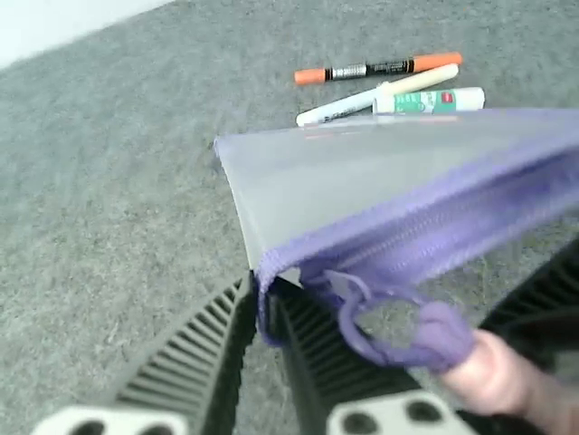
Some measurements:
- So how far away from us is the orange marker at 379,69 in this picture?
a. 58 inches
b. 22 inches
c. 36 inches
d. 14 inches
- d. 14 inches
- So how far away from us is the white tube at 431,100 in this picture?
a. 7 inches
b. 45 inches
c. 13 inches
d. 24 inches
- c. 13 inches
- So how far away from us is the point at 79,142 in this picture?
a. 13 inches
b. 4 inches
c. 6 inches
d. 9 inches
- a. 13 inches
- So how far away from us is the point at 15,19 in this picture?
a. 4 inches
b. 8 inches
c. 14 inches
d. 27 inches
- c. 14 inches
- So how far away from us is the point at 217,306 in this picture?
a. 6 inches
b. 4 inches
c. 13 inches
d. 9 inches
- b. 4 inches
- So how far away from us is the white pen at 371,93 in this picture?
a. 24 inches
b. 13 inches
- b. 13 inches
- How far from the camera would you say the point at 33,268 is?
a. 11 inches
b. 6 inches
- a. 11 inches
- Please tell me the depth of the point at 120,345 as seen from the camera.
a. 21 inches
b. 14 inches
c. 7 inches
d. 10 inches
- d. 10 inches
